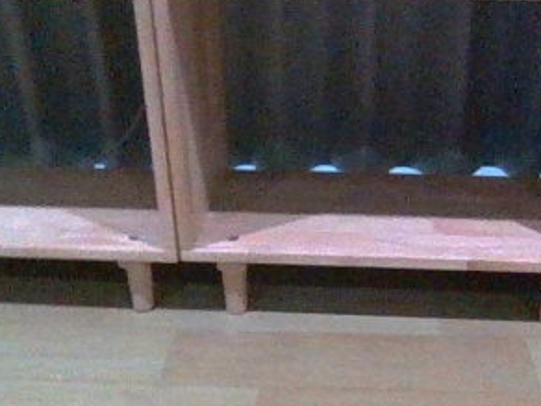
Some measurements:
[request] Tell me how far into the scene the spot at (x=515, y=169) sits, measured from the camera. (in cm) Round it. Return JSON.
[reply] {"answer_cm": 124}
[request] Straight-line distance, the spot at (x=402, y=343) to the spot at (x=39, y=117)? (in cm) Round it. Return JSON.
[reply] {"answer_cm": 71}
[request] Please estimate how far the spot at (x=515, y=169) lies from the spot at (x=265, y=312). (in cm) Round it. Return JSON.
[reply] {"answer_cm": 50}
